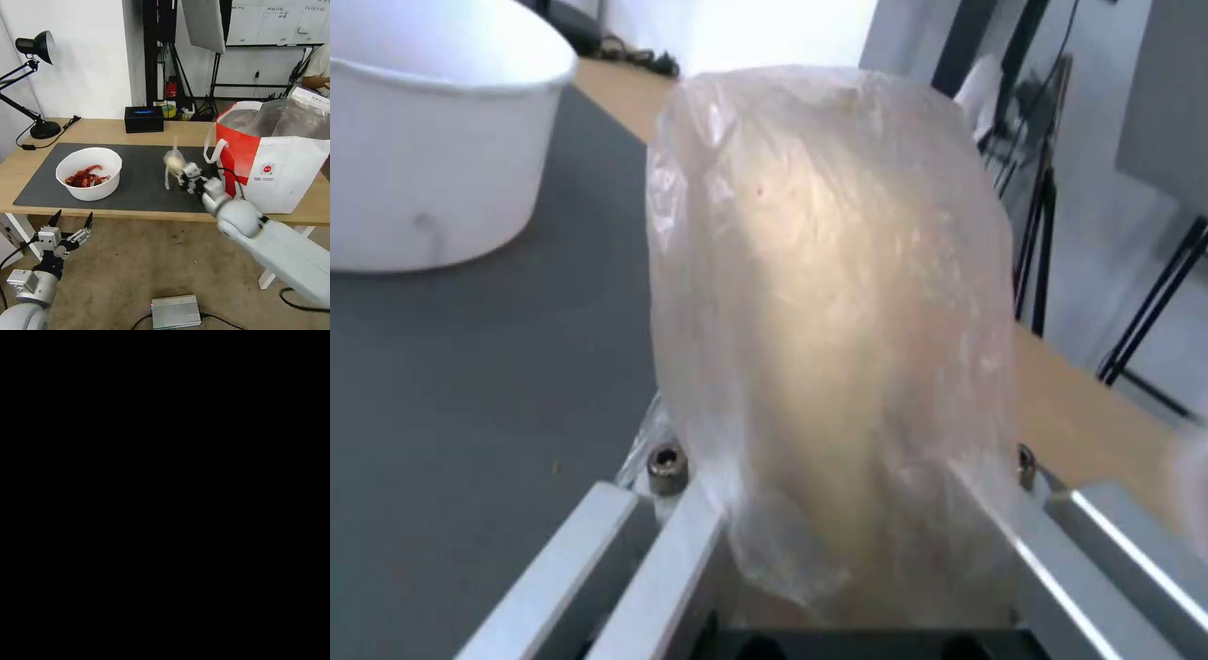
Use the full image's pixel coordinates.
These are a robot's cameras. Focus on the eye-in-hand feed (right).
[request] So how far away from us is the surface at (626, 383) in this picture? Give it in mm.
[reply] 280
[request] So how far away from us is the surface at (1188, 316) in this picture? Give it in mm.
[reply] 2319
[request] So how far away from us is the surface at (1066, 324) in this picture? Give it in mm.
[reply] 2607
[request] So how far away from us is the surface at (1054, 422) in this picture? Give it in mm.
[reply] 460
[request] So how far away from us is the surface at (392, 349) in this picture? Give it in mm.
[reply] 238
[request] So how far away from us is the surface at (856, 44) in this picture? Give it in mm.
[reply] 660
